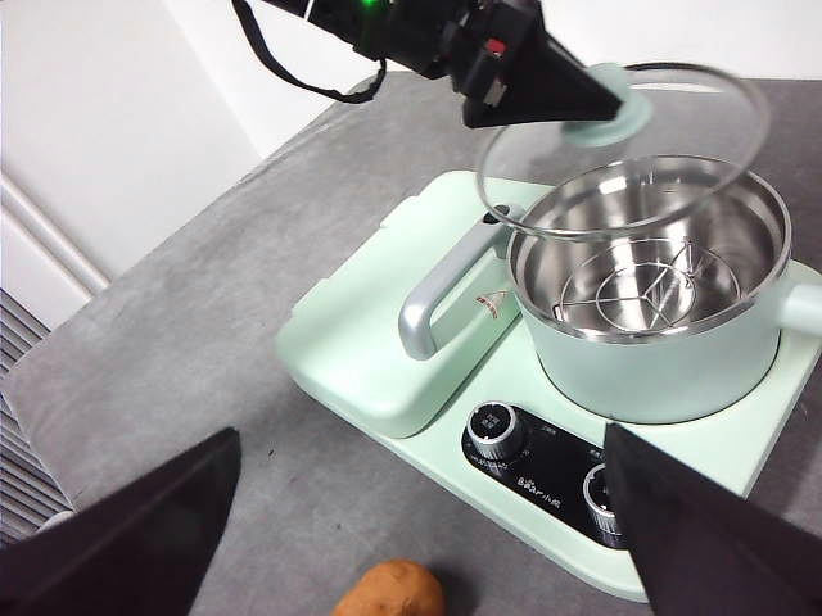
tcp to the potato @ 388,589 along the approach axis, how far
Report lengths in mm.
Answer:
Around 161 millimetres
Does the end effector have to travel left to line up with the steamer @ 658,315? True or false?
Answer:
False
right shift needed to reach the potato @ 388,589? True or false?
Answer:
False
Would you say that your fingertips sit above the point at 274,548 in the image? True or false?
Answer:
True
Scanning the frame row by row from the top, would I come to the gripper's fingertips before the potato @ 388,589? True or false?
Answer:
True
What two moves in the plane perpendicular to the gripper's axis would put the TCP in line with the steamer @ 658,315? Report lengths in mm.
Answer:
Right by 149 millimetres, then down by 66 millimetres
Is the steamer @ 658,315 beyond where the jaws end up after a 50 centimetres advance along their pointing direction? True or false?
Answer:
False
